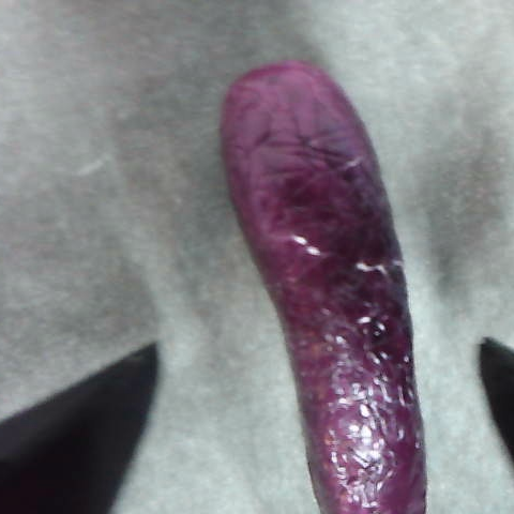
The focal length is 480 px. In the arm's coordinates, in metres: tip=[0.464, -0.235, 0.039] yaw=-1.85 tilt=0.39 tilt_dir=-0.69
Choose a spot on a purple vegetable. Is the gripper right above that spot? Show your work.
Purple vegetable: at (334, 289)
Where the gripper would land: (319, 355)
Error right in the picture: about 0.002 m
Error up in the picture: about 0.019 m
Picture right, in the arm's axes = (cos(yaw), sin(yaw)) = (cos(-1.85), sin(-1.85)) = (-0.276, -0.961)
Picture up, in the arm's axes = (-sin(yaw), cos(yaw)) = (0.961, -0.276)
Move = error right * picture right + error up * picture up = 0.002 * (-0.276, -0.961) + 0.019 * (0.961, -0.276) = (0.018, -0.007) m
Goal = tip + move = (0.464, -0.235) + (0.018, -0.007) = (0.482, -0.242) m
Distance to move = sqrt(0.018^2 + (-0.007)^2) = 0.019 m
Lined up (within 0.02 m)? 0.019 < 0.02, so yes
